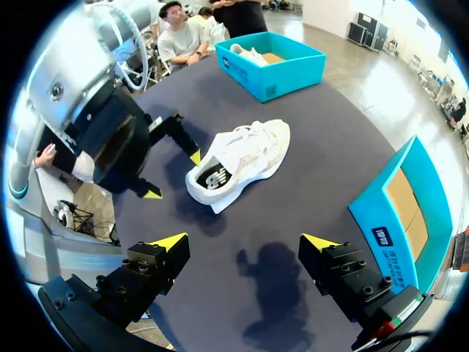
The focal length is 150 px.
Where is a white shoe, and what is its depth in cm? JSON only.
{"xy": [245, 155], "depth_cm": 30.3}
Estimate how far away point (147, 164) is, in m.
0.442
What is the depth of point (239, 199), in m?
0.364
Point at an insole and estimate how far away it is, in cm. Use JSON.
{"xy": [215, 176], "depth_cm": 33.9}
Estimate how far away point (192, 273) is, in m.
0.311
